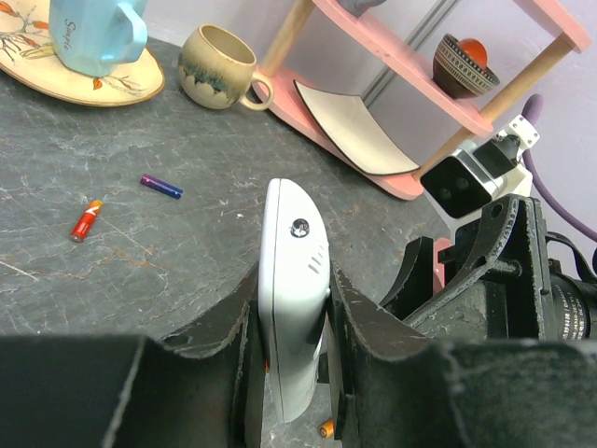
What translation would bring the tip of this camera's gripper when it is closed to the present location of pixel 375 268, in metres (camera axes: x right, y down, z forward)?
(0.104, 0.042, 0.372)

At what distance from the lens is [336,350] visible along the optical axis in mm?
100

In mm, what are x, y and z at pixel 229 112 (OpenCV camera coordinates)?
(-115, -171, 556)

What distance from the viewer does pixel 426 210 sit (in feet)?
2.467

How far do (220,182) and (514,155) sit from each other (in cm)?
32.3

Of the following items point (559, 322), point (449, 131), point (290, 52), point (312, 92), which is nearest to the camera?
point (559, 322)

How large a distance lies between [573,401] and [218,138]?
19.98 inches

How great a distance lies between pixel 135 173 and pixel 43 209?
0.323 ft

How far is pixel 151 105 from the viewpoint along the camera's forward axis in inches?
18.19

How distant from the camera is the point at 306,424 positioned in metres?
0.317

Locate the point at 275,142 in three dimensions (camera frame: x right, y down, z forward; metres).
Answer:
(-0.045, -0.130, 0.579)

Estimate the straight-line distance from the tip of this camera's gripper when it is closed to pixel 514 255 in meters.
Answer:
0.111

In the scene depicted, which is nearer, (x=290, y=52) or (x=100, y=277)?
(x=100, y=277)

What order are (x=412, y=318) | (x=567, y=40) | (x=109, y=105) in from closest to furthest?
(x=412, y=318)
(x=109, y=105)
(x=567, y=40)

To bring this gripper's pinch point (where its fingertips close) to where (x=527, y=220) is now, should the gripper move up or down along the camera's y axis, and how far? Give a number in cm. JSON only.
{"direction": "up", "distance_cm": 2.1}

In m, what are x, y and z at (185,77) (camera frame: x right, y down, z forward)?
(-0.160, -0.197, 0.489)

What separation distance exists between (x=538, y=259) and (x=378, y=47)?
437mm

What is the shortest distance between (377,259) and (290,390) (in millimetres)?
415

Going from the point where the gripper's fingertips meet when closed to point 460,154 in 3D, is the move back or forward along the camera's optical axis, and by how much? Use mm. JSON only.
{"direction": "forward", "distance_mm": 83}

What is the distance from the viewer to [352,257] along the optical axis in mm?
506

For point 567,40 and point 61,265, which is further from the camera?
point 567,40

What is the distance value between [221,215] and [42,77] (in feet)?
0.762

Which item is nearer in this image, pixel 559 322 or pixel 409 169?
pixel 559 322

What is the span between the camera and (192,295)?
333mm

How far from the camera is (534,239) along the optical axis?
176mm

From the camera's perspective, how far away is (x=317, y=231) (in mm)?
103

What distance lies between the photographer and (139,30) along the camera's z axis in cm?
35.5
